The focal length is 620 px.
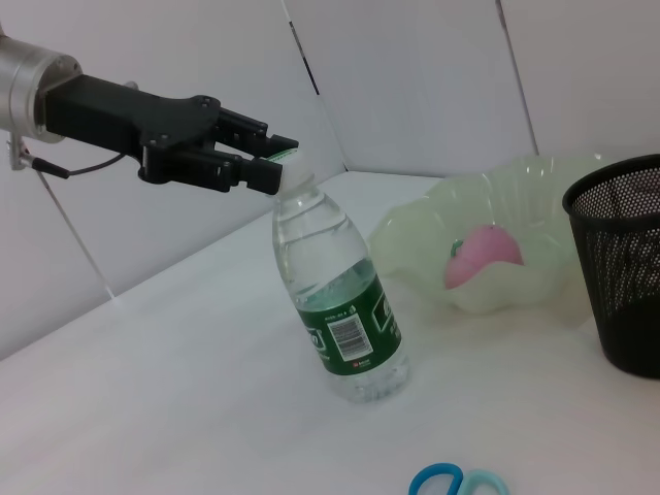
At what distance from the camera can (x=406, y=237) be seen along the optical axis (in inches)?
22.21

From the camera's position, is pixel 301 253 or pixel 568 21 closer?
pixel 301 253

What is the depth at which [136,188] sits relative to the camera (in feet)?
2.772

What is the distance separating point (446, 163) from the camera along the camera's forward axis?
783mm

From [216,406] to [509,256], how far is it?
25.7 cm

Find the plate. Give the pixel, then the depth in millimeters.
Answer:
(536, 186), 575 millimeters

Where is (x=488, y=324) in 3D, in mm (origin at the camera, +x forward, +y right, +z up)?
(463, 112, -56)

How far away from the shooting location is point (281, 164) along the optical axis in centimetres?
37.8

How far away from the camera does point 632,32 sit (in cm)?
49.2

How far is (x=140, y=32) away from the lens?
80.3cm

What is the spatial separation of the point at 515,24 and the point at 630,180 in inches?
10.34

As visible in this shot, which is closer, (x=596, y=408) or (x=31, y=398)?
(x=596, y=408)

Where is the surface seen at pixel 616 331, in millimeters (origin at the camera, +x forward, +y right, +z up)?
(358, 159, -47)

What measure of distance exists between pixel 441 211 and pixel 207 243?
43.2 cm

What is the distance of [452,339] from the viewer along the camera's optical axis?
46.2 cm

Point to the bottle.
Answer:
(335, 299)

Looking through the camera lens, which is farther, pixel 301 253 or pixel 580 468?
pixel 301 253

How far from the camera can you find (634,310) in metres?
0.341

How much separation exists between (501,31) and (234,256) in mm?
423
